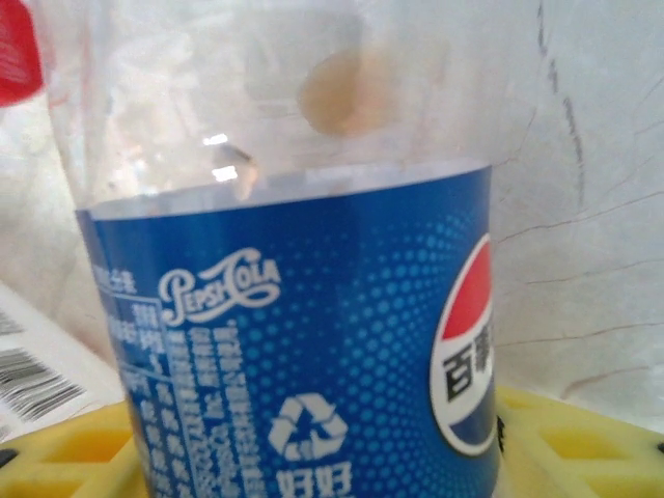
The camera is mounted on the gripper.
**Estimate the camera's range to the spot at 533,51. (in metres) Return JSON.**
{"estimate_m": 0.087}

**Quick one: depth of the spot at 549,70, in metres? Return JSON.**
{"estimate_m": 0.087}

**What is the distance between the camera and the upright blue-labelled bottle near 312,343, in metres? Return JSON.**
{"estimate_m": 0.052}

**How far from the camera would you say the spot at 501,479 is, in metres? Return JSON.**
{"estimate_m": 0.072}

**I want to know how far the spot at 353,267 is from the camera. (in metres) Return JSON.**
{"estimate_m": 0.052}

